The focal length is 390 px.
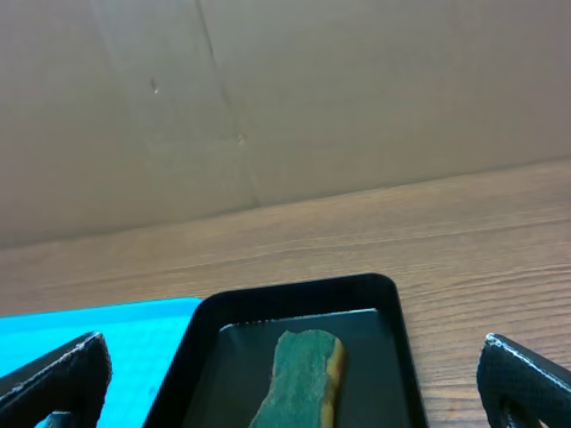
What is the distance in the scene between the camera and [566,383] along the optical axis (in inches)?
2.60

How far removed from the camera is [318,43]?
532 mm

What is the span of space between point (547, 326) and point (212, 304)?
0.951ft

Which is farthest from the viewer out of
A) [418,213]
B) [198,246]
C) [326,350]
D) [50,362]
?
[198,246]

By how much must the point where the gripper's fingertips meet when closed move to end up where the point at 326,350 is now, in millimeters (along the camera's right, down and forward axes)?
(31, 71, 204)

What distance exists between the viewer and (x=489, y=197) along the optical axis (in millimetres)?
510

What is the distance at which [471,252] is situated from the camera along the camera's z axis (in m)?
0.41

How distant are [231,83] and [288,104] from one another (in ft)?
0.29

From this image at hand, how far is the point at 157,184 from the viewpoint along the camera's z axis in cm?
66.2

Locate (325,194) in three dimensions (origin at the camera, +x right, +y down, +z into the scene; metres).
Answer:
(0.066, -0.032, 0.638)

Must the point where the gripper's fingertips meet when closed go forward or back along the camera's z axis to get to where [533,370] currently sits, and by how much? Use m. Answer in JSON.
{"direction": "back", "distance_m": 0.022}

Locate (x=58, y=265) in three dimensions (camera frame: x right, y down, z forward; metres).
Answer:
(-0.372, 0.085, 0.636)

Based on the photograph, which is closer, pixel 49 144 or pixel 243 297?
pixel 243 297

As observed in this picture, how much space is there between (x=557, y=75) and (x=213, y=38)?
0.48 meters

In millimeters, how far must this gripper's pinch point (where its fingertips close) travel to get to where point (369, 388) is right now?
224

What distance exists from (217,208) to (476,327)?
46.1 centimetres

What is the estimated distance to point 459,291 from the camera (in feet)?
1.20

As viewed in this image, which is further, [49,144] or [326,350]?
[49,144]

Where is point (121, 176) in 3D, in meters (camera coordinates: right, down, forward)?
(-0.279, -0.064, 0.662)

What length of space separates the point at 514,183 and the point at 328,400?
0.42 metres

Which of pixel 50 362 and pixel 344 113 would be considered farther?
pixel 344 113

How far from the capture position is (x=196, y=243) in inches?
23.25

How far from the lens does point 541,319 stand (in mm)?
313

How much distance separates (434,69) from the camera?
53.0 cm

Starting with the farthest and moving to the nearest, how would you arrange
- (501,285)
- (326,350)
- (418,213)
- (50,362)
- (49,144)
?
1. (49,144)
2. (418,213)
3. (501,285)
4. (326,350)
5. (50,362)

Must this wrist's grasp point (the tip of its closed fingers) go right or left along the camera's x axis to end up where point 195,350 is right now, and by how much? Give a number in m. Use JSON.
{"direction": "left", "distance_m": 0.082}

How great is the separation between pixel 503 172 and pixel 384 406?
1.429ft
